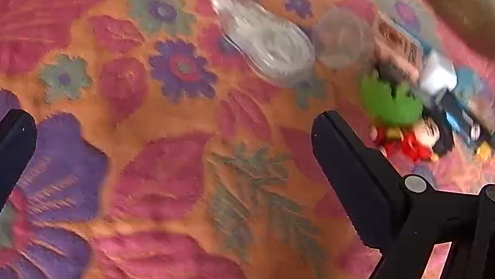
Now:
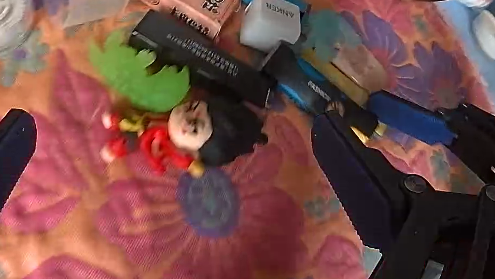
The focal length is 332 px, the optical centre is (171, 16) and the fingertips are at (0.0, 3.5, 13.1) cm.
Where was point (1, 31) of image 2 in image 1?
[298, 65]
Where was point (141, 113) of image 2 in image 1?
[396, 126]
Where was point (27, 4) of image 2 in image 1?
[308, 46]
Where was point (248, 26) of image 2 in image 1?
[426, 75]
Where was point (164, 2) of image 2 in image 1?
[384, 55]
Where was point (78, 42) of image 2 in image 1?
[340, 79]
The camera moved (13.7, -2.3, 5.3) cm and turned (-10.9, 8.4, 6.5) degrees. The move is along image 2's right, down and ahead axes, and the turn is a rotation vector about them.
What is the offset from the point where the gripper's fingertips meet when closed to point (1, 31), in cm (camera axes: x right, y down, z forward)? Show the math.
Match in image 1: (298, 65)
Lens distortion: too large to triangulate
Depth by eye ≈ 15.3 cm
Right of the camera ≈ -8.6 cm
Down from the camera ≈ 0.8 cm
From the fingertips = (right, down, depth) − fingertips = (-8.6, 0.8, 15.3) − (0.0, 3.5, 13.1) = (-8.6, -2.7, 2.2) cm
Between the fingers? no
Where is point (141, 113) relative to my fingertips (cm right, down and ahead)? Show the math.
Match in image 1: (396, 126)
Lens distortion: too large to triangulate
Depth by eye ≈ 14.6 cm
Right of the camera ≈ -1.4 cm
Down from the camera ≈ 4.4 cm
From the fingertips = (right, down, depth) − fingertips = (-1.4, 4.4, 14.6) − (0.0, 3.5, 13.1) = (-1.4, 0.9, 1.5) cm
Between the fingers? maybe
